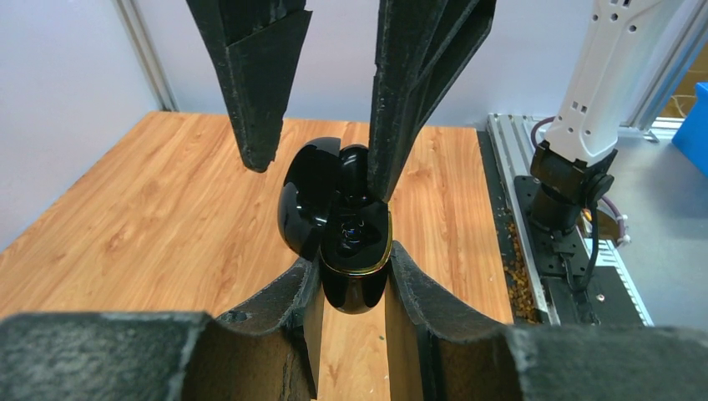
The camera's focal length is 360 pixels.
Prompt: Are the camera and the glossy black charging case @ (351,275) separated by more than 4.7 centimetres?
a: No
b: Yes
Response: b

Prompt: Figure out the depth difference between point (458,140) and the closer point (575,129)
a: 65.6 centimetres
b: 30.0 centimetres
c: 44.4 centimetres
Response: b

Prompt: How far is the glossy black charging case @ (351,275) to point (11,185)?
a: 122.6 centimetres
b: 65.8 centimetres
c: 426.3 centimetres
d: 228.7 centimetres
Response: b

